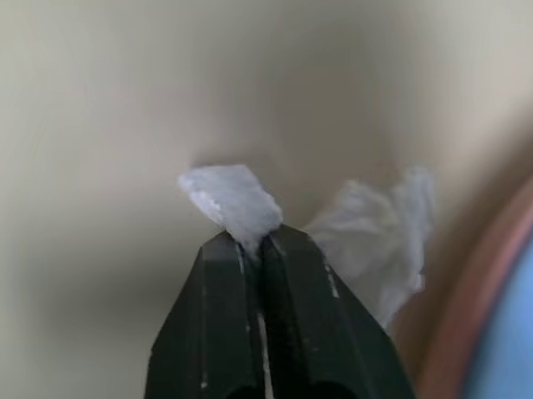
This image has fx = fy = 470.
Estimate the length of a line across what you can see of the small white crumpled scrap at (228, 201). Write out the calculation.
Real size ≈ 1.4 cm
Endpoints: (211, 219), (255, 175)
Size in pixels = sqrt((255 - 211)^2 + (219 - 175)^2) = 62 px
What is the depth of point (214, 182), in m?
0.098
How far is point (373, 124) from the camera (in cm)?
11.3
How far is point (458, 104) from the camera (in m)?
0.120
